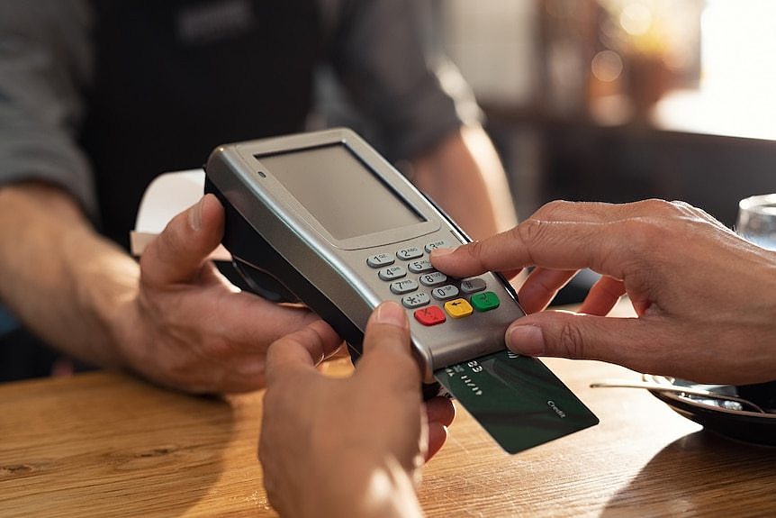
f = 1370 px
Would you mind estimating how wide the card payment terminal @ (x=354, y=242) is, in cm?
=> I'd estimate 7.3 centimetres.
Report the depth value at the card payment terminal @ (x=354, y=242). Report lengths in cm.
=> Around 62.1 centimetres.
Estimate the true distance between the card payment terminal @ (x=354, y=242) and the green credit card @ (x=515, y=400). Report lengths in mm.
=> 111 millimetres
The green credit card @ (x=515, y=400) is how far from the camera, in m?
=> 0.562 metres, roughly.
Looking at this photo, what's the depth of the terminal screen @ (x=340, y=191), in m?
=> I'd say 0.660 metres.
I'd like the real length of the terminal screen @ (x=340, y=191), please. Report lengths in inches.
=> 3.3 inches or so.
